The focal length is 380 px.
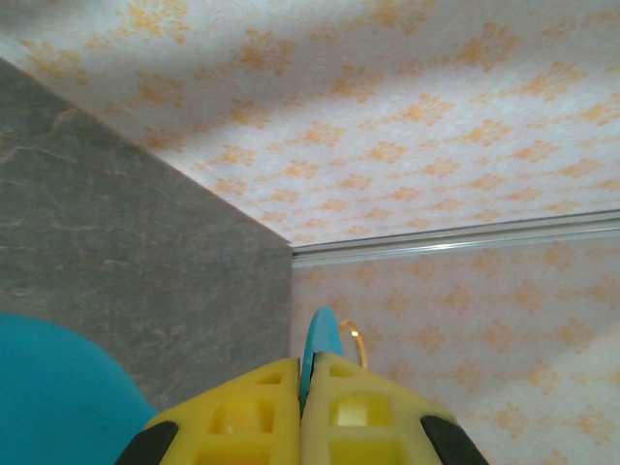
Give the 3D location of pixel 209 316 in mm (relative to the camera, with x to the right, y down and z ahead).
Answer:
(-144, 125, 574)

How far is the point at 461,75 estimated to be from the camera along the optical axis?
37.0 cm

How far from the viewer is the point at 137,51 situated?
1.125 feet

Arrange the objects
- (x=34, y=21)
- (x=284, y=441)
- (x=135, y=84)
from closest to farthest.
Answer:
(x=284, y=441) < (x=34, y=21) < (x=135, y=84)

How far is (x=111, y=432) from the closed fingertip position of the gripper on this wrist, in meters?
0.06

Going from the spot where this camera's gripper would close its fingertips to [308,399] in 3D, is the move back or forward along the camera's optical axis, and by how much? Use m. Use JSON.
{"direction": "back", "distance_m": 0.024}

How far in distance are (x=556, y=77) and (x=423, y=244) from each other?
46.2 cm

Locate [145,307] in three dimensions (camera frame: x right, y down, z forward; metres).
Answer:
(-0.195, 0.091, 0.463)

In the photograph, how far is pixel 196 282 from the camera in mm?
554

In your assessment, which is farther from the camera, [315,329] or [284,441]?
[315,329]

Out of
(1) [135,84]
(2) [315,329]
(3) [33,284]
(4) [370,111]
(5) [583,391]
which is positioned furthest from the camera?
(5) [583,391]

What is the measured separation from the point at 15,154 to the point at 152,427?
388 mm

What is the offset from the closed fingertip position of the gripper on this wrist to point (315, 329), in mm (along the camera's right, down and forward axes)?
(1, -10, 3)

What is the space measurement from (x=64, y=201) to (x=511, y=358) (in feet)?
2.44

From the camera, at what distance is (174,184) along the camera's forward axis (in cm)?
53.7

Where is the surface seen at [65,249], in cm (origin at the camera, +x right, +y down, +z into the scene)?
(-24.0, 1.6, 37.8)

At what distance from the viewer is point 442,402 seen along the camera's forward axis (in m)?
0.72

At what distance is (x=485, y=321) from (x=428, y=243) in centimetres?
18.4

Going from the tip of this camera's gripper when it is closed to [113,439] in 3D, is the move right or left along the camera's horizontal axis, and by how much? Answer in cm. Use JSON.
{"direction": "left", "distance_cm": 5.5}

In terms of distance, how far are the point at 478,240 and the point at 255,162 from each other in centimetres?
48.6

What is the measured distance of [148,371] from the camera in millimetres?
457

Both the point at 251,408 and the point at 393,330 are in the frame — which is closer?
the point at 251,408

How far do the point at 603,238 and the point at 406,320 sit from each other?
0.39 metres

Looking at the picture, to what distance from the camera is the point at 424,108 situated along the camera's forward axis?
417 millimetres

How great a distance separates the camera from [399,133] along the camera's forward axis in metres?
0.47

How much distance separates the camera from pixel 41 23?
1.030ft

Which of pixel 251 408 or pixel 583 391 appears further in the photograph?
pixel 583 391
